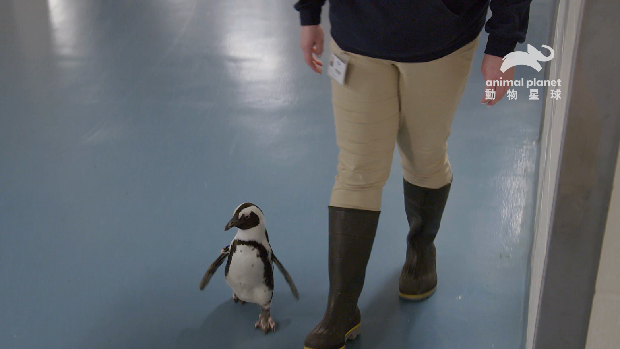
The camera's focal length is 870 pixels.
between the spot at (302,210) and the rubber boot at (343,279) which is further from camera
the spot at (302,210)

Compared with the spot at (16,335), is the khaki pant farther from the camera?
nope

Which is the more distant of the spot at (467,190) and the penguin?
the spot at (467,190)

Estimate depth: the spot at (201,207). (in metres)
3.06 m

